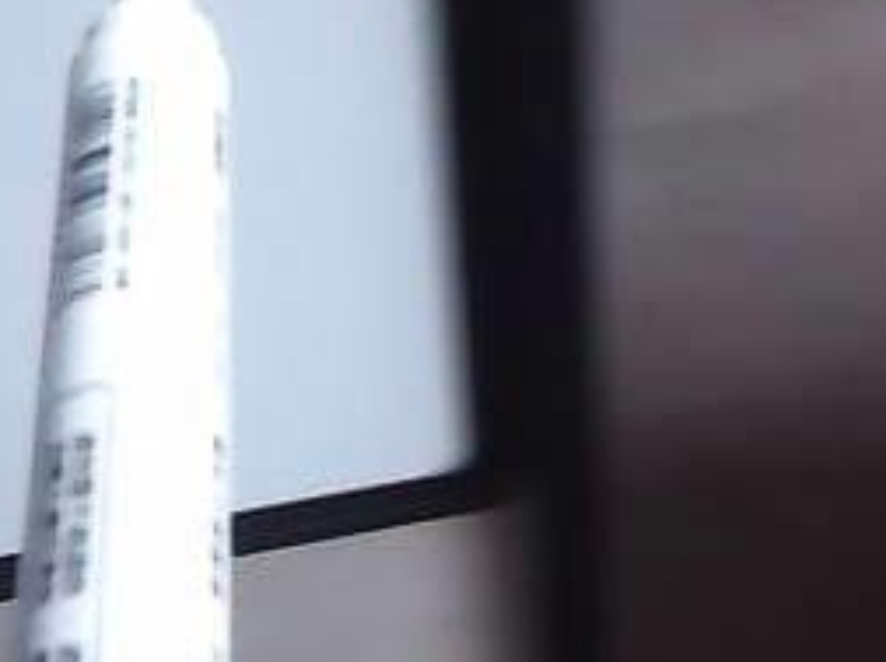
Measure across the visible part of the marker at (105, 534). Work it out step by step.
Real span ~ 1.4 cm
Edge pixels: (26, 525), (224, 548)
Span in the image = sqrt((224 - 26)**2 + (548 - 525)**2) = 199 px
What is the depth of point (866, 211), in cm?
193.8
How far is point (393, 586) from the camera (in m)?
1.503
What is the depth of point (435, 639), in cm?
143.5
